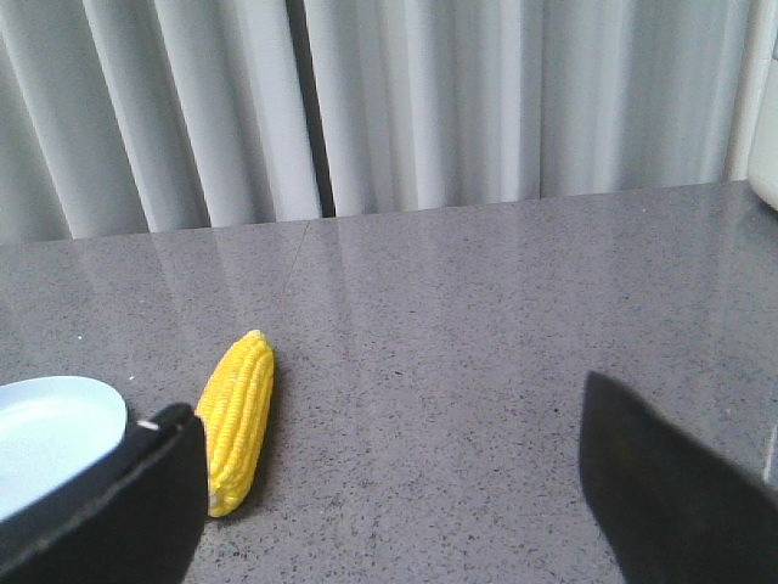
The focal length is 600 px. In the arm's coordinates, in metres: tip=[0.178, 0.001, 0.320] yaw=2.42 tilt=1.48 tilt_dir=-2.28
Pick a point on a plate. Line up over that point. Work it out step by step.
Plate: at (61, 422)
Going straight down, the gripper lands: below the image
Gap right in the image ≈ -0.285 m
Gap up in the image ≈ 0.281 m
Image right, in the arm's axes = (cos(yaw), sin(yaw)) = (cos(2.42), sin(2.42)) = (-0.751, 0.661)
Image up, in the arm's axes = (-sin(yaw), cos(yaw)) = (-0.661, -0.751)
Move = gap right · image right + gap up · image up = -0.285 · (-0.751, 0.661) + 0.281 · (-0.661, -0.751) = (0.028, -0.399) m
Goal = tip + move = (0.178, 0.001) + (0.028, -0.399) = (0.206, -0.398) m
Length of the move = √(0.028² + (-0.399)²) = 0.400 m
Lined up to begin with (within 0.02 m)? 0.400 ≥ 0.02, so no
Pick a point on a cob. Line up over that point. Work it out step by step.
Cob: at (234, 406)
Going straight down, the gripper lands: below the image
Gap right in the image ≈ -0.127 m
Gap up in the image ≈ 0.229 m
Image right, in the arm's axes = (cos(yaw), sin(yaw)) = (cos(2.42), sin(2.42)) = (-0.751, 0.661)
Image up, in the arm's axes = (-sin(yaw), cos(yaw)) = (-0.661, -0.751)
Move = gap right · image right + gap up · image up = -0.127 · (-0.751, 0.661) + 0.229 · (-0.661, -0.751) = (-0.056, -0.256) m
Goal = tip + move = (0.178, 0.001) + (-0.056, -0.256) = (0.122, -0.255) m
Length of the move = √((-0.056)² + (-0.256)²) = 0.262 m
Lined up to begin with (within 0.02 m)? 0.262 ≥ 0.02, so no
